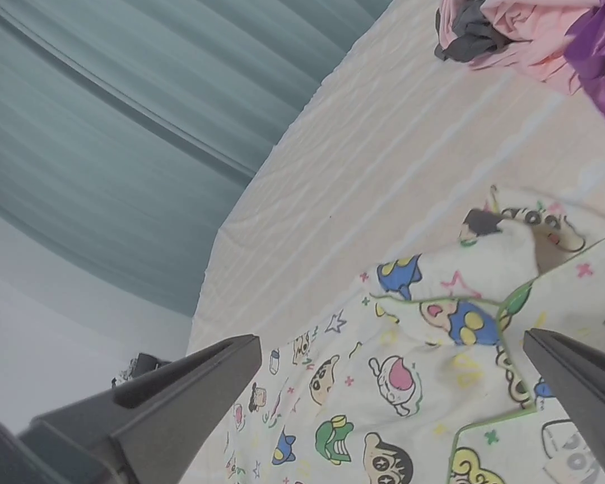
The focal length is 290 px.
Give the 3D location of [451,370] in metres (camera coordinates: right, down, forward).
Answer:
(0.087, 0.083, 0.160)

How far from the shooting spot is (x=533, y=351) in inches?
2.87

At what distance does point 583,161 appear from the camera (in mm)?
125

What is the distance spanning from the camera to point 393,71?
45.7cm

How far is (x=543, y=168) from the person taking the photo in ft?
0.497

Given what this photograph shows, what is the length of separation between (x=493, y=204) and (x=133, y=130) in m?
1.713

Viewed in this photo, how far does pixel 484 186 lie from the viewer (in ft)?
0.646

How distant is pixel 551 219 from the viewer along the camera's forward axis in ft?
0.393

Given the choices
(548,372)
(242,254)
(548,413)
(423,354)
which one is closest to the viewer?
(548,372)

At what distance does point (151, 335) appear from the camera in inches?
91.32

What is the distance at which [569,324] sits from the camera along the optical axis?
0.092 metres

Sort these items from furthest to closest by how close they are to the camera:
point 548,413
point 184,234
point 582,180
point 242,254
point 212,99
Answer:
point 184,234 → point 212,99 → point 242,254 → point 582,180 → point 548,413

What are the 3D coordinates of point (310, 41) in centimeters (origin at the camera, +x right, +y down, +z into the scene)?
(-0.9, -87.9, 112.2)

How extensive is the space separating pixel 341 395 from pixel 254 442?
206 mm

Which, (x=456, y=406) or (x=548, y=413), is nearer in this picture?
(x=548, y=413)

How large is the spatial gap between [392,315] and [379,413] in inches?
2.95

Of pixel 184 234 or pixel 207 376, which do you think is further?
pixel 184 234

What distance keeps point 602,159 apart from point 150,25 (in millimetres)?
1624

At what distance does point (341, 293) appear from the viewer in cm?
32.3

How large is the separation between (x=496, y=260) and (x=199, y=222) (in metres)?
1.830

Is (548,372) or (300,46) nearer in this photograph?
(548,372)

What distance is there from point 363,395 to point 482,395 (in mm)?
102

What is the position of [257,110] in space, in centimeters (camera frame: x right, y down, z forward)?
(-24.0, -62.7, 135.2)
